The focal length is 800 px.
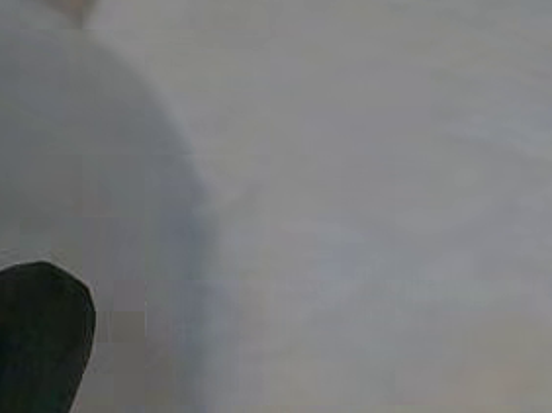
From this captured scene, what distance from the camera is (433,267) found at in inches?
18.79

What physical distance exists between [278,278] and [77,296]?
0.38 m

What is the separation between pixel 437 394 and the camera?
15.53 inches

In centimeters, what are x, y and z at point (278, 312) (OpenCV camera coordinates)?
(0.2, 6.1, 45.4)

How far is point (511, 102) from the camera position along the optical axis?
63.5cm

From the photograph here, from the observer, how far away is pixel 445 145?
1.937 feet

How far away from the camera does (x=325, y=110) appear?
2.131 feet

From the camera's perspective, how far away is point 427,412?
1.269 ft

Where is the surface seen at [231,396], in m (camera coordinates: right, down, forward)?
(-0.022, 0.098, 0.406)

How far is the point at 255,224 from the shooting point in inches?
20.86

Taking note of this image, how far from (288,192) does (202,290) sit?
0.11 meters

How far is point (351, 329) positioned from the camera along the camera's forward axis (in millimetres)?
439

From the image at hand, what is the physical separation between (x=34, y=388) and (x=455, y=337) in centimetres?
36.9

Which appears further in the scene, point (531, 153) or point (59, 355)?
point (531, 153)

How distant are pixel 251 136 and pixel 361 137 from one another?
0.278 feet

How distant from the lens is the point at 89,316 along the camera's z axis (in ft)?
0.35

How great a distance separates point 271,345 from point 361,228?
0.386 ft

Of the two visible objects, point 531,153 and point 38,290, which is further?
point 531,153

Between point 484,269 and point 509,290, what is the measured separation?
0.02 m

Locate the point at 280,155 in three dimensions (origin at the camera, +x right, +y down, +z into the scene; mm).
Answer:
(4, -36, 599)
